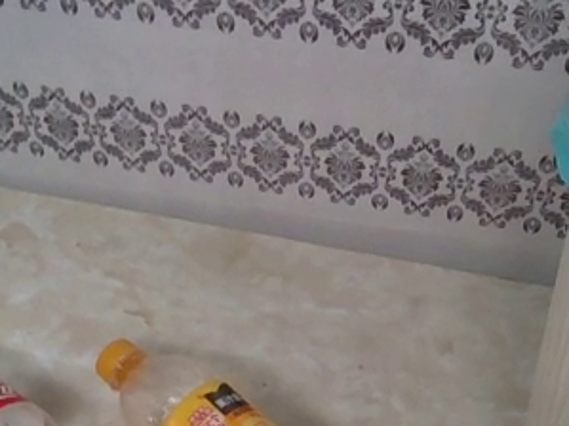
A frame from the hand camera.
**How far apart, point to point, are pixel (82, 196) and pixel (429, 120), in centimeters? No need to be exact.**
Roughly 32cm

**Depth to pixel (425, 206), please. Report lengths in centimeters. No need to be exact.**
Roughly 59cm

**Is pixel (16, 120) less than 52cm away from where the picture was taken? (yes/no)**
No

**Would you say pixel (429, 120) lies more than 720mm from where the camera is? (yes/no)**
No

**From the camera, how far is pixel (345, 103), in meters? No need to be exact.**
Roughly 0.55m

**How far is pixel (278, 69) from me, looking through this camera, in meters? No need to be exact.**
Roughly 0.55m

